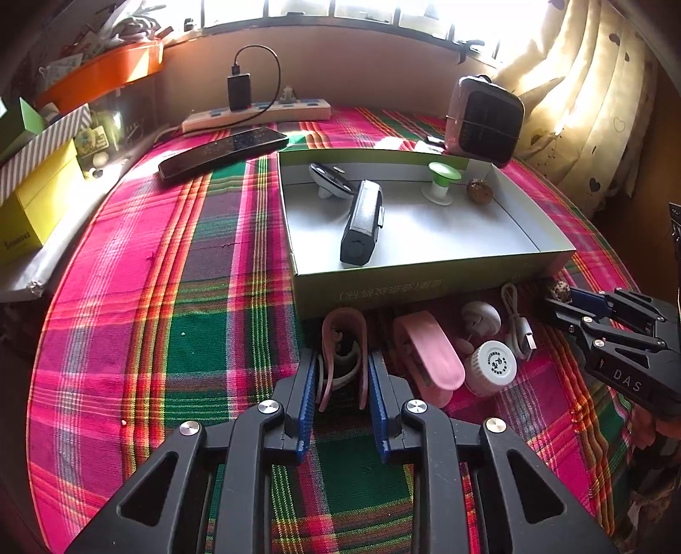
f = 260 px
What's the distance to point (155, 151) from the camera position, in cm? The depth is 30.3 cm.
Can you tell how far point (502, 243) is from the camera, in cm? The depth is 20.6 cm.
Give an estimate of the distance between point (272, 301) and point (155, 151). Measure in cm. Best guess: 38.1 cm.
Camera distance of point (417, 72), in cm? Roughly 42.6 cm from the viewpoint.
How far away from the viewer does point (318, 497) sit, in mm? The depth is 88 mm.
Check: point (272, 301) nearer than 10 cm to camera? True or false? False
